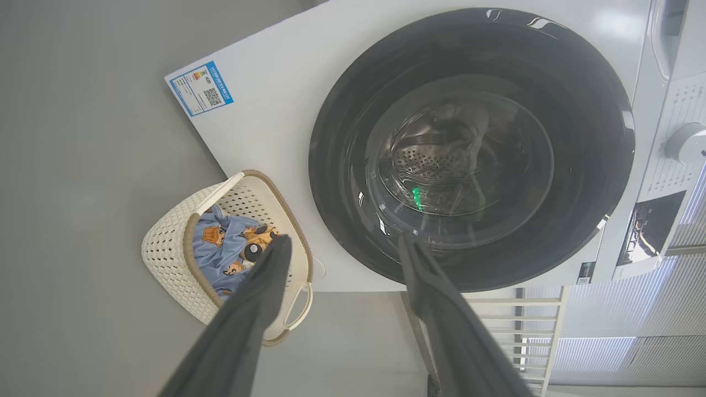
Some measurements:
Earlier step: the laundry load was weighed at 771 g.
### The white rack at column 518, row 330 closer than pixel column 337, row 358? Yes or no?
No

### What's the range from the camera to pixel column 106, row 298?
355 millimeters

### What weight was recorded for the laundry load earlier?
771 g

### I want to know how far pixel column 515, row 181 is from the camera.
448 millimeters

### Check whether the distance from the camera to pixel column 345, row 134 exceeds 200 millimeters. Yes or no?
Yes

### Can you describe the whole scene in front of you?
A white front-loading washing machine with a large dark round door fills much of the view, and the image appears tilted on its side. A cream-coloured perforated basket holding blue fabric with a cartoon-like print sits in front of the machine on a grey floor. Your two dark gripper fingers reach in from the bottom edge, and a white barred rack is partly visible beside the machine.

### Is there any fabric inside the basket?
Yes, blue printed fabric.

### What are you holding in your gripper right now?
You aren't holding anything; your gripper fingers are open and empty.

